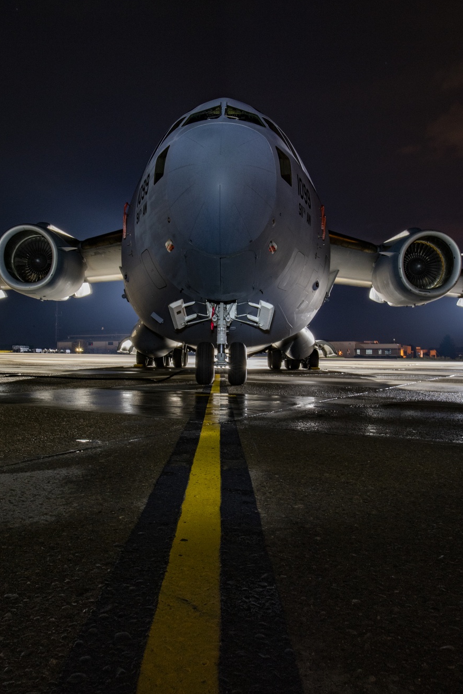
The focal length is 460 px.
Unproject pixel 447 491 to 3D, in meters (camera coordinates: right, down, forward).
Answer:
(0.95, 0.64, 2.03)

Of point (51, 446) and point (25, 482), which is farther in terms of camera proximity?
point (51, 446)

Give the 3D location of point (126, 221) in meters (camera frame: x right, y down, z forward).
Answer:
(-1.88, -2.23, 8.18)

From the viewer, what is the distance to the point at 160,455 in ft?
8.68

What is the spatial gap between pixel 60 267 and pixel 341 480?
9.00 m

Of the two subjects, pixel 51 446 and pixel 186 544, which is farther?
pixel 51 446

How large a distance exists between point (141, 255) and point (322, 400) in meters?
3.69

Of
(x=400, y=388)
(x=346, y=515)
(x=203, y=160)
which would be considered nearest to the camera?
(x=346, y=515)

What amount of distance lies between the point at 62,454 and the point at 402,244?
9.31m

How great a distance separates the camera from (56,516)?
165 cm

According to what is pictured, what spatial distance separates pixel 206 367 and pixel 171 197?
258 cm

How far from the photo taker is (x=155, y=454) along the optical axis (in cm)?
267

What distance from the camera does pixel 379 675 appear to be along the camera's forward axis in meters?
0.85

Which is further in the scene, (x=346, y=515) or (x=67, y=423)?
(x=67, y=423)

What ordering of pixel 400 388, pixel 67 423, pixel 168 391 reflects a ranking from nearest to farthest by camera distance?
pixel 67 423 < pixel 168 391 < pixel 400 388

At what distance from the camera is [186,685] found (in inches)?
31.9

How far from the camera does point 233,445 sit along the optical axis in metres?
2.95

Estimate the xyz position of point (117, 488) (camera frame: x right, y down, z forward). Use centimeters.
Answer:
(-49, 61, 198)

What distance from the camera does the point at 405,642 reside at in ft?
3.13

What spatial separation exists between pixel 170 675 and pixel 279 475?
1.46 metres

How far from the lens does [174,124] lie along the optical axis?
717 centimetres

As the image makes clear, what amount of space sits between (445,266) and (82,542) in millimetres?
10069

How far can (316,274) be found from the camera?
8148 mm
